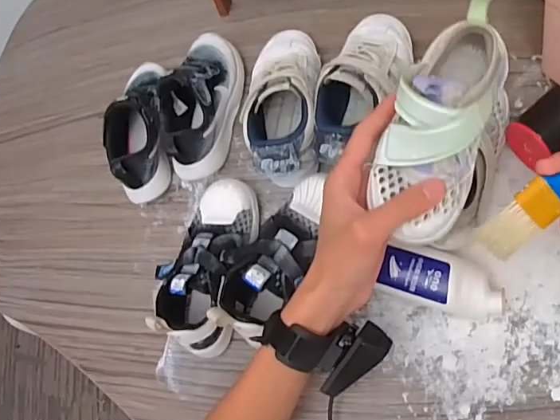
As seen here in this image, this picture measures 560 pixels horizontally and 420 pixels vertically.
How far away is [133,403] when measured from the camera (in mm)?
490

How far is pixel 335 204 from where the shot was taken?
1.153 feet

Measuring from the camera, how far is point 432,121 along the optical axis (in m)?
0.306

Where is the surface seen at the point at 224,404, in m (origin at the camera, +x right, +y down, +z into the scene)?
(-0.053, 0.157, 0.382)

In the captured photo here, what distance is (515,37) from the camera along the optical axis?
48.3 cm

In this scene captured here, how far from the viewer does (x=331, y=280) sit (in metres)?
0.336

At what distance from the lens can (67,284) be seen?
571 millimetres

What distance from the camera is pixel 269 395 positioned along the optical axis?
1.226 ft

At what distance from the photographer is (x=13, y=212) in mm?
654

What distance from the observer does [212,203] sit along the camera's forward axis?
49.4 cm
